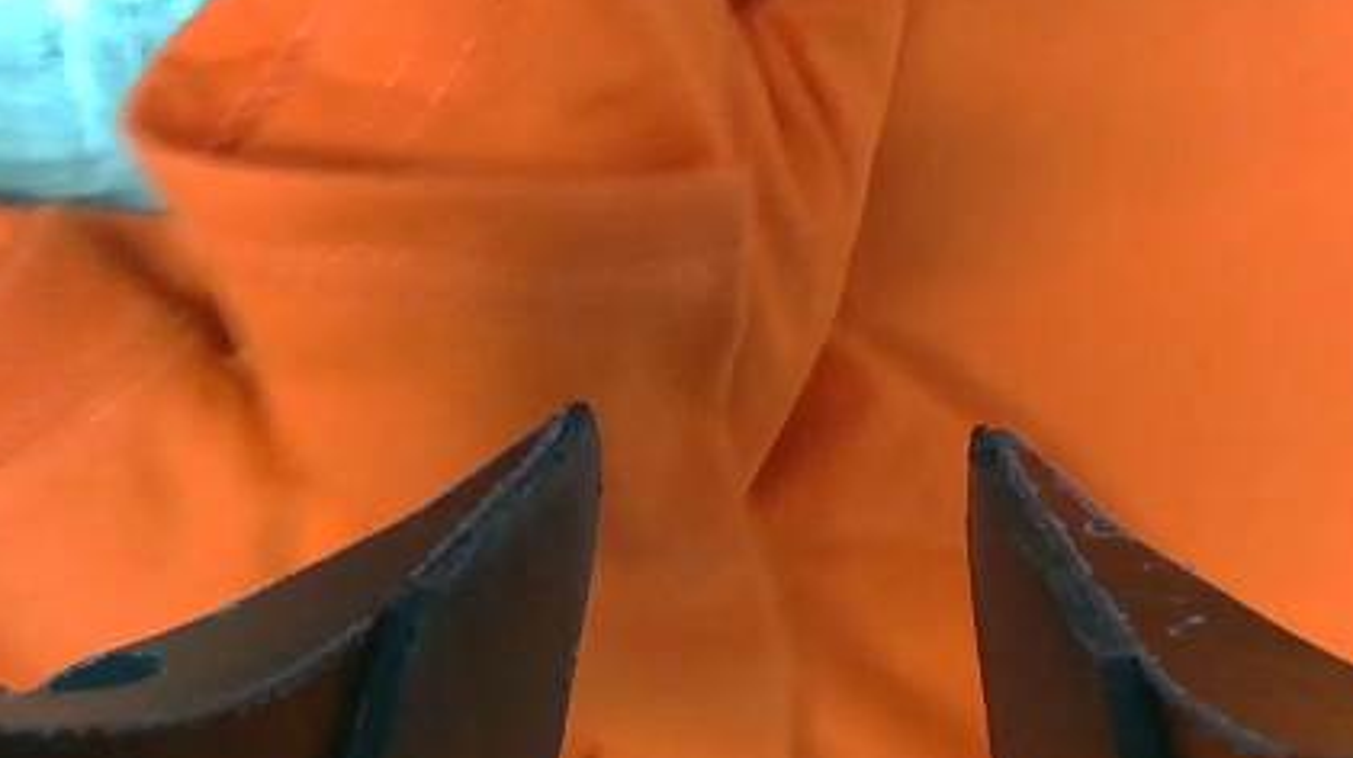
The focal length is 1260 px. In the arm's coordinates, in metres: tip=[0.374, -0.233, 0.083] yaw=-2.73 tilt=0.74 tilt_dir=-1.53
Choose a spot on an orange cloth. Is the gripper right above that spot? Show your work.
Orange cloth: at (1344, 117)
Going straight down, the gripper lands at: (720, 380)
Gap right in the picture: about 0.127 m
Gap up in the picture: about 0.034 m
Picture right, in the arm's axes = (cos(yaw), sin(yaw)) = (cos(-2.73), sin(-2.73)) = (-0.916, -0.400)
Picture up, in the arm's axes = (-sin(yaw), cos(yaw)) = (0.400, -0.916)
Move = gap right * picture right + gap up * picture up = 0.127 * (-0.916, -0.400) + 0.034 * (0.400, -0.916) = (-0.103, -0.082) m
New position = tip + move = (0.374, -0.233) + (-0.103, -0.082) = (0.271, -0.315) m
Distance to move = sqrt((-0.103)^2 + (-0.082)^2) = 0.132 m
Lined up (within 0.02 m)? 0.132 >= 0.02, so no
